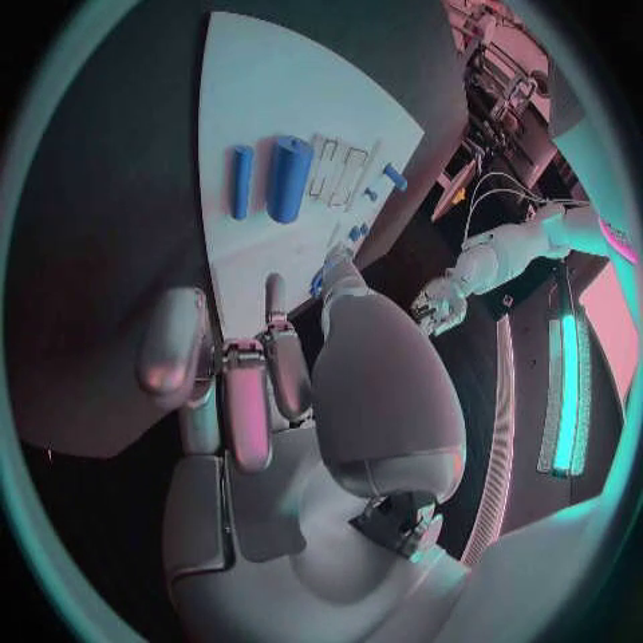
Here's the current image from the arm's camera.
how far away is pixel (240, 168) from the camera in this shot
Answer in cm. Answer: 10.6
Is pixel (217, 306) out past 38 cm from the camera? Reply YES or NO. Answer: NO
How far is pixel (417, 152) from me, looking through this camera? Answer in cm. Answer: 28.6
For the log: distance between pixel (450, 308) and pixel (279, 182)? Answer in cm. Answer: 40.6
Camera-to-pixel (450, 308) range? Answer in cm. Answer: 34.6
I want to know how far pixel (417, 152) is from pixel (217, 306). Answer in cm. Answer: 44.6
